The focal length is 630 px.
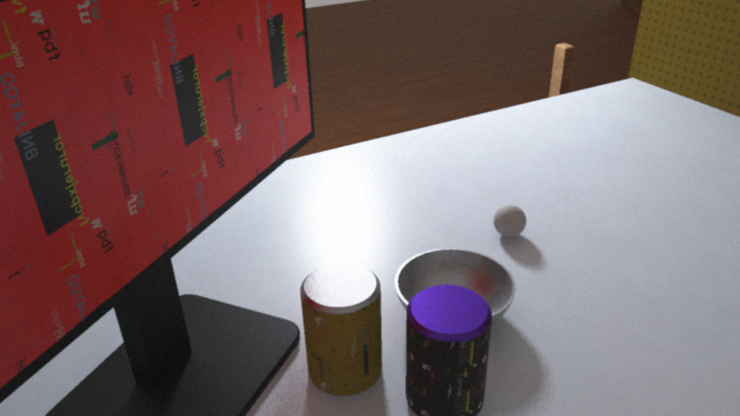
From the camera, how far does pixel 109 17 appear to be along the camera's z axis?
456mm

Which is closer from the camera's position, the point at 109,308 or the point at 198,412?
the point at 109,308

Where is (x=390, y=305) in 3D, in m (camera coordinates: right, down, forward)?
(0.023, 0.111, 0.721)

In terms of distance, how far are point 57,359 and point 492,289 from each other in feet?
1.546

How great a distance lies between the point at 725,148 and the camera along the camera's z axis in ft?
3.441

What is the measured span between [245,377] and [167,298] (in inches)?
4.25

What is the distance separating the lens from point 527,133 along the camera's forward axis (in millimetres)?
1119

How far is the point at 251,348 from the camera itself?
65.2cm

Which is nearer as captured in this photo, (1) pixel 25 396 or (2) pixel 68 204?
(2) pixel 68 204

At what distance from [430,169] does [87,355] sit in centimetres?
56.5

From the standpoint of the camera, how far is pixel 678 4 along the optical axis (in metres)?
1.215

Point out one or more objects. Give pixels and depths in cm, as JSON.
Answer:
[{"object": "can", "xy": [446, 354], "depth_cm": 52.4}, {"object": "ball", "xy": [510, 220], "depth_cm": 81.0}]

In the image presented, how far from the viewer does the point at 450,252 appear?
0.740m

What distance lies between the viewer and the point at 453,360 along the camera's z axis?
52.7 cm

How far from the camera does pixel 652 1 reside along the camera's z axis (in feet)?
4.149

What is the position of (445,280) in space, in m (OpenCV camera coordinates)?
(0.088, 0.085, 0.740)

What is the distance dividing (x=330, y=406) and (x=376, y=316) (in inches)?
3.97
